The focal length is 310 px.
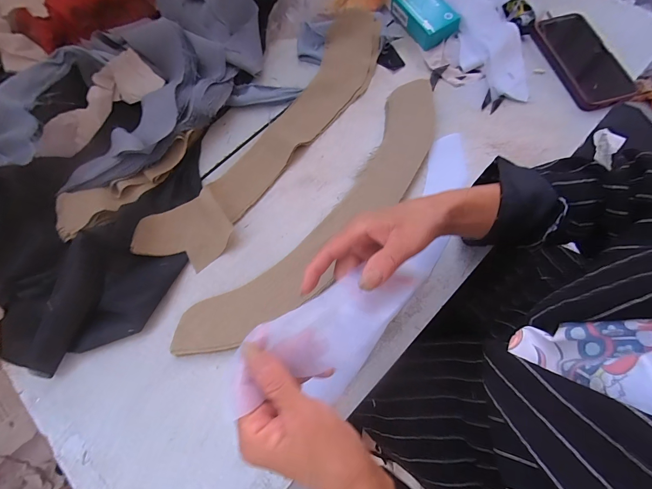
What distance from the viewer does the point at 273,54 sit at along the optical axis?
0.493 meters

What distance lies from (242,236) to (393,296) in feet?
0.724

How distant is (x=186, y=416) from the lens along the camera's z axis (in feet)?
1.113

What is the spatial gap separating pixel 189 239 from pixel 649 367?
0.419 m

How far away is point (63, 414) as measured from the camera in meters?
0.337

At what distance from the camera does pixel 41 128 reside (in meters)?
0.372

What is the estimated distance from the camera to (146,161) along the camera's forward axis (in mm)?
394

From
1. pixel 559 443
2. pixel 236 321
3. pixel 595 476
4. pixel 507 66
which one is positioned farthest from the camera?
pixel 507 66

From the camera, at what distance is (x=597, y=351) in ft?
0.793

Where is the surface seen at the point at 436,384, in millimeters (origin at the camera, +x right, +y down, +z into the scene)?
(136, 173, 393)

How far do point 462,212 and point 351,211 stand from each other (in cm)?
13.8

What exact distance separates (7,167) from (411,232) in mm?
453

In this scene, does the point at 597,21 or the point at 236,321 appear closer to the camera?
the point at 236,321

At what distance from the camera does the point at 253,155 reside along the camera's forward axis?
0.418 m

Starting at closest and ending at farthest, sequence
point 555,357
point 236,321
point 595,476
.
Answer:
point 595,476 → point 555,357 → point 236,321

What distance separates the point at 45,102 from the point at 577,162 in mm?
618

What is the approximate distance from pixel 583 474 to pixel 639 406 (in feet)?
0.169

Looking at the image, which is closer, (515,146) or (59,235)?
(59,235)

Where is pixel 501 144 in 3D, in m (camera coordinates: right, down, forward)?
(0.239, -0.136, 0.432)

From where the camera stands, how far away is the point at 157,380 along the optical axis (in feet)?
1.140

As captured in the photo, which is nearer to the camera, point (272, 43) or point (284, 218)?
point (284, 218)

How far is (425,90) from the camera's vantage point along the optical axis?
456mm

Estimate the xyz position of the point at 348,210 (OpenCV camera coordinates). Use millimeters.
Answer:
(27, -43, 388)
